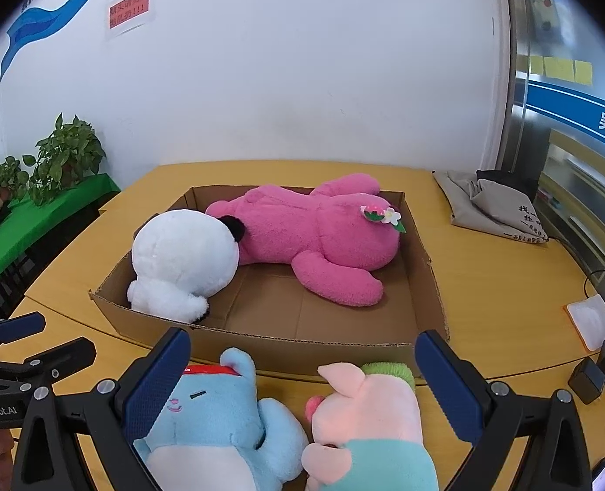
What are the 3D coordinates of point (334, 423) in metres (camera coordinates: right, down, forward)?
(0.026, 0.140, 0.178)

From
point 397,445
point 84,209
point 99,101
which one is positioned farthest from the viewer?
point 84,209

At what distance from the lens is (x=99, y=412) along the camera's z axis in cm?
4.8

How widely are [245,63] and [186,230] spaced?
727 millimetres

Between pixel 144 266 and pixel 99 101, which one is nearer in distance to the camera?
pixel 144 266

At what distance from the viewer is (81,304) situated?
0.365 metres

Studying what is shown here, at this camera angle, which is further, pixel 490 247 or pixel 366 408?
pixel 490 247

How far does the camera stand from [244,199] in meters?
0.430

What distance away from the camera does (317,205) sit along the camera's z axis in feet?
1.366

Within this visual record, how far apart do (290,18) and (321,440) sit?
0.999 m

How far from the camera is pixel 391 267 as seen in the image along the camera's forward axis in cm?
44.0

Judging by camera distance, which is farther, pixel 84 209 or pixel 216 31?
pixel 84 209

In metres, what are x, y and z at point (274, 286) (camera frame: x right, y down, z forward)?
(-0.042, 0.063, 0.406)

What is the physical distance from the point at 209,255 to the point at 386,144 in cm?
76.2

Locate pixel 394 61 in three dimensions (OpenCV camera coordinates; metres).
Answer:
(0.294, -0.594, 0.681)

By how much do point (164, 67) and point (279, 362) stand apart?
1051 millimetres

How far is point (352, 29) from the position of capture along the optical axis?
63.6 cm

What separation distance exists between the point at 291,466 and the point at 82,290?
1.606 feet

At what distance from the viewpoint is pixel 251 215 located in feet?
1.311

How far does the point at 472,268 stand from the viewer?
440 millimetres

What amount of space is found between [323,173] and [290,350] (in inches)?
25.96

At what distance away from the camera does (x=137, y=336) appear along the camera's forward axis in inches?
11.83

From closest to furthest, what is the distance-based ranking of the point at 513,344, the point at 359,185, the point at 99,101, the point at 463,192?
1. the point at 513,344
2. the point at 359,185
3. the point at 463,192
4. the point at 99,101
